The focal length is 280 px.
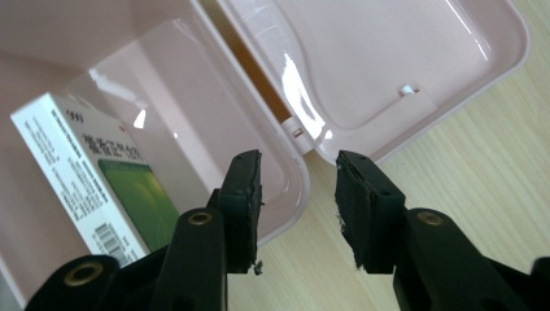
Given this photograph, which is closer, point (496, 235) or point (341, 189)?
point (341, 189)

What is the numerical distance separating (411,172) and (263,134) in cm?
14.7

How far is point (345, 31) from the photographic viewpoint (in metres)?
0.183

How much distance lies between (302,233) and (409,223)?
207 millimetres

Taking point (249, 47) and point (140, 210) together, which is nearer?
point (249, 47)

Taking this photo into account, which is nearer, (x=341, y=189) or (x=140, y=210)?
(x=341, y=189)

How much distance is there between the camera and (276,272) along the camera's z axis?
26.6 cm

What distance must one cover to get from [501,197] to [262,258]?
0.235m

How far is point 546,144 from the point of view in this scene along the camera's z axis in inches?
10.59

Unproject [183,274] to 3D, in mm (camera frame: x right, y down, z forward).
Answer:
(-17, 23, 54)

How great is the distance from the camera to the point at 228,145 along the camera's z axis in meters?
0.270

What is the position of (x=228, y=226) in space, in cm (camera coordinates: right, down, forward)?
(-1.2, 1.9, 7.8)

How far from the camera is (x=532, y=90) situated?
0.892ft

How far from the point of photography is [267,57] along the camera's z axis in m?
0.162

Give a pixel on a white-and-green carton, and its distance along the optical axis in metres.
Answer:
[97,185], 0.174 metres

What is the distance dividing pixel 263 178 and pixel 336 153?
4.64 inches

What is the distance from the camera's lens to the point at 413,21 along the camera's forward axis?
18.7 centimetres

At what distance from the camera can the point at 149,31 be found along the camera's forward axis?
0.899 ft
